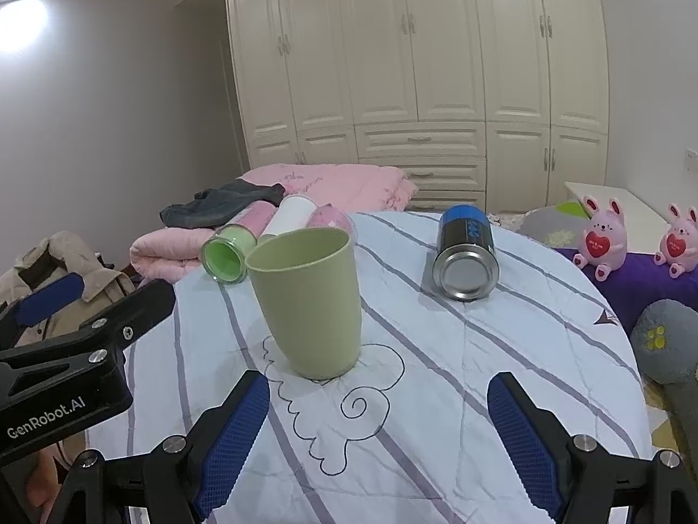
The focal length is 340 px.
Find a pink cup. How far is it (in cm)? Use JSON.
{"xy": [326, 216], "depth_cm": 39.3}
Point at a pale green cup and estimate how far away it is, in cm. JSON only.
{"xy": [302, 273], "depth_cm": 20.4}
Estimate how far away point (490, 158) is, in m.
1.820
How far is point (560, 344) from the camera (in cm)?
25.6
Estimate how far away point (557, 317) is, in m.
0.286
